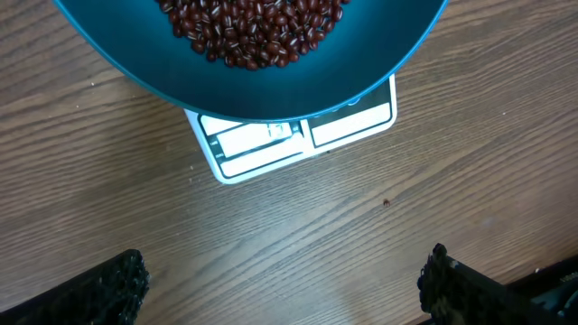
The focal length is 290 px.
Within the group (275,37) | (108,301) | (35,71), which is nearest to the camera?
(108,301)

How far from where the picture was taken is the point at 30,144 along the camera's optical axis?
0.204m

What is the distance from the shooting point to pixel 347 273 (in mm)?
304

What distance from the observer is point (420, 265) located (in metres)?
0.322

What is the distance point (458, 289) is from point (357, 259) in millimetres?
230

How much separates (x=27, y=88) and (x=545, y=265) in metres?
0.555

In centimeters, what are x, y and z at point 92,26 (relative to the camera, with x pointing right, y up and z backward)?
(-7.3, 5.1, -10.8)

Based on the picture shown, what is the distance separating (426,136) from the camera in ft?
0.877

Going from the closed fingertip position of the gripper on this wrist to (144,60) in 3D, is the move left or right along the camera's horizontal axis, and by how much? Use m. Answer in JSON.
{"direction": "left", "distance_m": 0.062}

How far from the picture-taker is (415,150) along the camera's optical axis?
270 millimetres

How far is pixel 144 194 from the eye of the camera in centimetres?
23.2

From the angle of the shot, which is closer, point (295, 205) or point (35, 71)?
point (35, 71)

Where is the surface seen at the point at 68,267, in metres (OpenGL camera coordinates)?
(-0.184, -0.086, -0.240)

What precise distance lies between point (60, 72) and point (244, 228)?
17.7 centimetres

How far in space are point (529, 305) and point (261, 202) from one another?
0.683ft

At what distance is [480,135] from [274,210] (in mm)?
210

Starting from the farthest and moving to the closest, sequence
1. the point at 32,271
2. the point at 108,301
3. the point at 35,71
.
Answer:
the point at 32,271 → the point at 35,71 → the point at 108,301

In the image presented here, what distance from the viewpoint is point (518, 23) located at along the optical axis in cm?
24.8

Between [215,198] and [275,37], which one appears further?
[215,198]

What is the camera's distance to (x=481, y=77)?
25.8cm

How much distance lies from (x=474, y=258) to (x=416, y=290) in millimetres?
77

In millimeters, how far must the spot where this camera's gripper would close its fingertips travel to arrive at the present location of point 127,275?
48

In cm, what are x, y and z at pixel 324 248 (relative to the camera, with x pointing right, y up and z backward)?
(3.3, -8.4, -28.7)

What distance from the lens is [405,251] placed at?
0.310 metres

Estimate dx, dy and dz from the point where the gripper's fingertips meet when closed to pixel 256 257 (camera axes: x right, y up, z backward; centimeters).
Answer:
(-3.1, -5.5, -17.9)

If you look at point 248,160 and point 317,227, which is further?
point 317,227

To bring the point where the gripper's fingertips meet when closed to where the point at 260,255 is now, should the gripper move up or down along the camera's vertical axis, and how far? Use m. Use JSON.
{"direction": "down", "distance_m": 0.053}
